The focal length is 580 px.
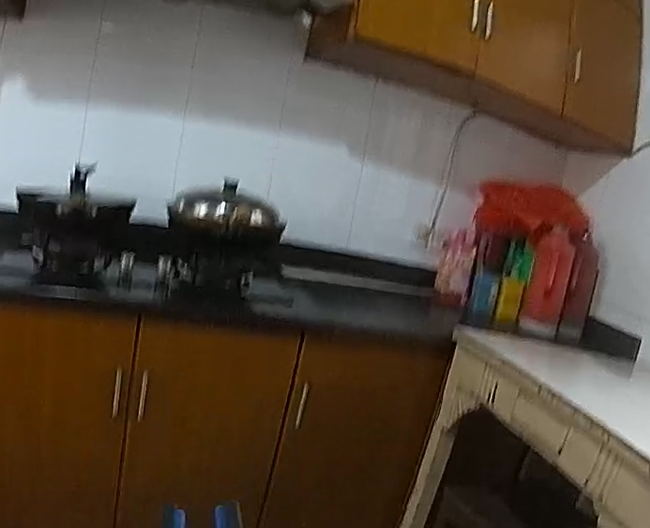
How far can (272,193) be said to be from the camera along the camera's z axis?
1802 mm

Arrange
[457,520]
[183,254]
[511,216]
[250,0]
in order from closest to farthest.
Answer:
1. [457,520]
2. [183,254]
3. [250,0]
4. [511,216]

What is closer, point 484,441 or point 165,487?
point 165,487

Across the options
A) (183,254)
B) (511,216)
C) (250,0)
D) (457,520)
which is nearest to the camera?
(457,520)

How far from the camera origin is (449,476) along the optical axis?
57.65 inches

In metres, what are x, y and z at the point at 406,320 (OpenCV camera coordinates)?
(0.217, 0.143, 1.517)

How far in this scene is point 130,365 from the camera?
118.5cm

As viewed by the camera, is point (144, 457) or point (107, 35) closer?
point (144, 457)

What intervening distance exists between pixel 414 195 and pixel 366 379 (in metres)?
0.805

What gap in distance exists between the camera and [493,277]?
191.3cm

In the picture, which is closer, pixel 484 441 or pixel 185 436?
pixel 185 436

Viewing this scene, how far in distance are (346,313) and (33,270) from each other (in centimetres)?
75.9

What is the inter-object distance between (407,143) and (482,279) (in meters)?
0.517

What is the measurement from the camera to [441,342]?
4.706 ft

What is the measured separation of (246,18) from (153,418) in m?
1.233

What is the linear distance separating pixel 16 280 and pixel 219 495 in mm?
716

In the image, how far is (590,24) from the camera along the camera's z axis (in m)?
1.684

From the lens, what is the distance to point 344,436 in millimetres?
1403

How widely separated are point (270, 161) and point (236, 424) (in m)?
0.850

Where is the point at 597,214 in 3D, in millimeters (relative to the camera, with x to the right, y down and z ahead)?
(1021, -224, 1979)

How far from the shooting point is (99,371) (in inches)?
45.81

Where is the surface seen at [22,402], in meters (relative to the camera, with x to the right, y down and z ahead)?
(-0.663, 0.292, 1.113)

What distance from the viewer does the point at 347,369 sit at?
1363mm
